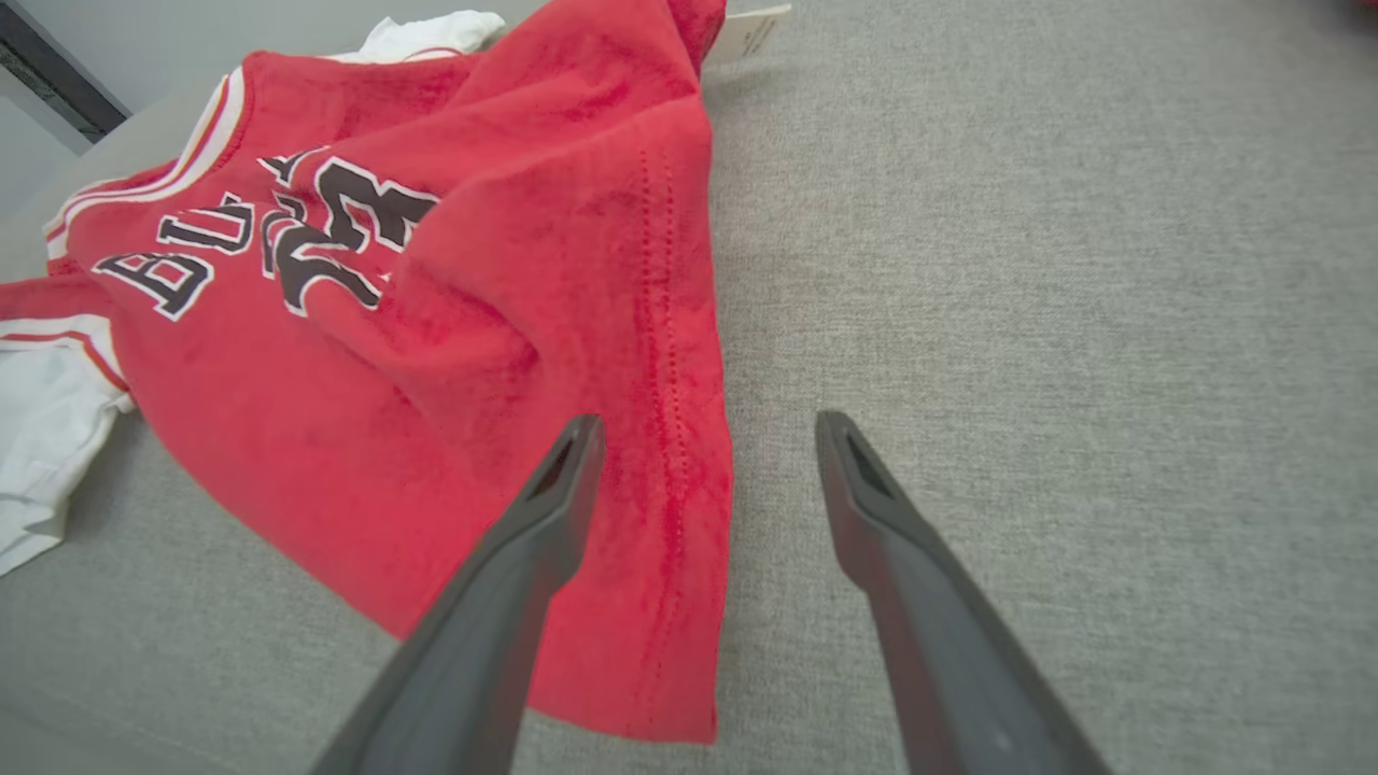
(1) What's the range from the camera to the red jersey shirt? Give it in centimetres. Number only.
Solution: 15.9
